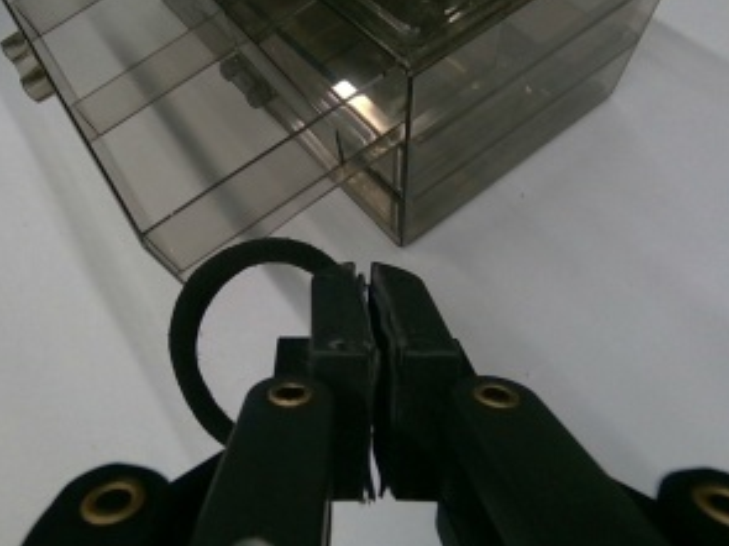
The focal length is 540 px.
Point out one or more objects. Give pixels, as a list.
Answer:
- smoky drawer box (344, 90)

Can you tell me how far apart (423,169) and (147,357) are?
0.462 ft

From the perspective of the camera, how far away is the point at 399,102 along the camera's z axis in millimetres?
162

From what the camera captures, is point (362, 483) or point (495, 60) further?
point (495, 60)

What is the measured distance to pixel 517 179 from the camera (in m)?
0.256

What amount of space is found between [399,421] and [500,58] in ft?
0.453

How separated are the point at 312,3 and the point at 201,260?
0.307 ft

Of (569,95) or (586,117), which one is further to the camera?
(586,117)

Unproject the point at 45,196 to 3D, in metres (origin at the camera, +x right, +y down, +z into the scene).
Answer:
(-0.169, -0.041, 0.267)

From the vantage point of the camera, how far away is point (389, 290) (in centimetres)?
9.3

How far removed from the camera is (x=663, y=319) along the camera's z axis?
0.224 meters

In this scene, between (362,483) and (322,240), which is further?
(322,240)

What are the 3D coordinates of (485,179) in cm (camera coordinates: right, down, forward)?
(5.3, -4.2, 24.4)

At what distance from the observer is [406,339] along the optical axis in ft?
0.254

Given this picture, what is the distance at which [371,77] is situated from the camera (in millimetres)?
169

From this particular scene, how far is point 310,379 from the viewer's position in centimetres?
7.4

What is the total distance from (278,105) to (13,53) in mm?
114

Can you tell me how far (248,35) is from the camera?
0.238 m
